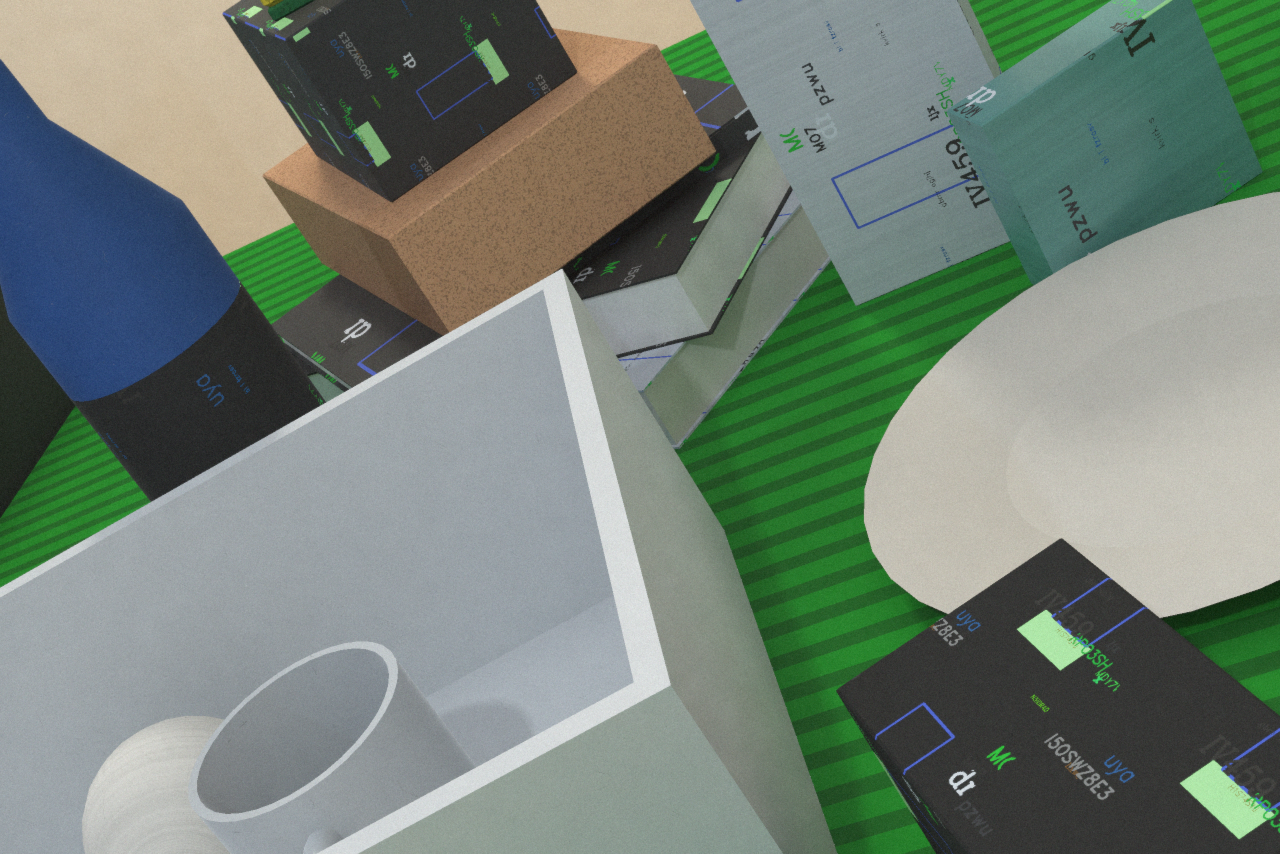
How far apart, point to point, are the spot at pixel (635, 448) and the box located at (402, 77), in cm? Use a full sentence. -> A straight line from the spot at pixel (635, 448) to the box located at (402, 77) would be 25.3 cm long.
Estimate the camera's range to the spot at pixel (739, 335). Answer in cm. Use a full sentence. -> The range from the camera to the spot at pixel (739, 335) is 82.1 cm.
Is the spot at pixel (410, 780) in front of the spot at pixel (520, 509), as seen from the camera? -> yep
